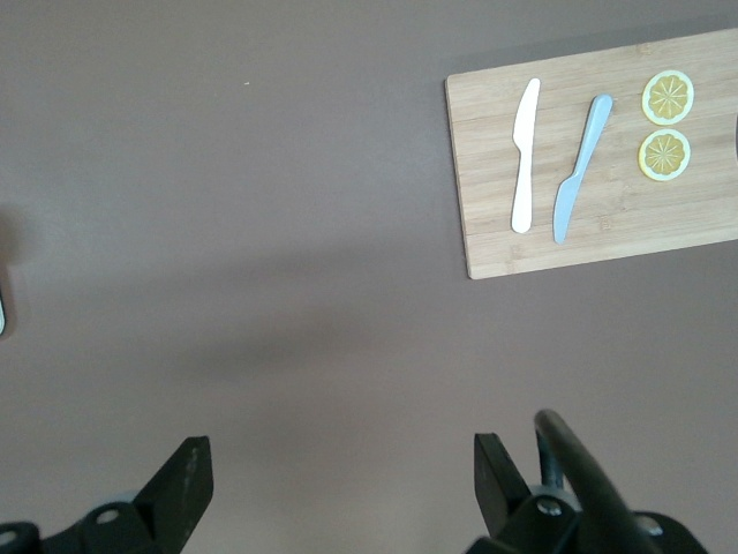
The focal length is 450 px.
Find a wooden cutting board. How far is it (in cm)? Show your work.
Location: (600, 162)
Edge pixels: (587, 53), (618, 257)
Apparent size = sqrt((618 - 587)**2 + (257 - 53)**2) = 206 px
Real size ~ 23.7 cm
Distance = focal length * real size / apparent size = 450 * 23.7 / 206 = 51.8 cm
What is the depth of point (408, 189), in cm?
53.4
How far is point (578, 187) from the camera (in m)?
0.52
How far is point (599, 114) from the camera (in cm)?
50.3
